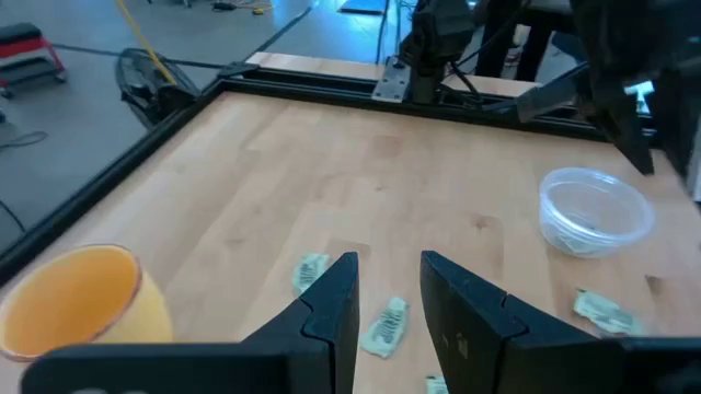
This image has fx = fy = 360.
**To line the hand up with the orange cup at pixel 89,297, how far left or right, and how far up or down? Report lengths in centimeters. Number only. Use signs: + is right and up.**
(-21.2, -10.5)

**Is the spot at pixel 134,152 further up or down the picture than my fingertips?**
up

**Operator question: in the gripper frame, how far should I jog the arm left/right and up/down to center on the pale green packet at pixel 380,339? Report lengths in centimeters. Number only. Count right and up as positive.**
(1.3, -16.8)

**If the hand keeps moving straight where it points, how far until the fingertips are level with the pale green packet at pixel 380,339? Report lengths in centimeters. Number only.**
15.6

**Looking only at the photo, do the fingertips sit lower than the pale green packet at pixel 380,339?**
no

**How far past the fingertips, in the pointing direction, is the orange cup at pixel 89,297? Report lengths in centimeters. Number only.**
12.9

